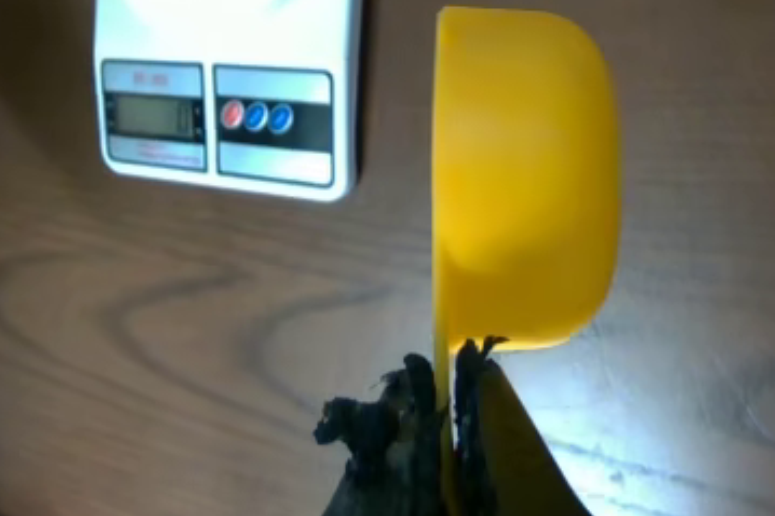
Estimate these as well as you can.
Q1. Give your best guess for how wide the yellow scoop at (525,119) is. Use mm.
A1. approximately 27 mm

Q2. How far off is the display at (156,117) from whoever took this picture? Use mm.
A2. approximately 362 mm

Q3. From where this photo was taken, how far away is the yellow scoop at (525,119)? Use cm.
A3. approximately 10.0 cm

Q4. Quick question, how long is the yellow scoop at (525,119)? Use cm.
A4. approximately 4.9 cm

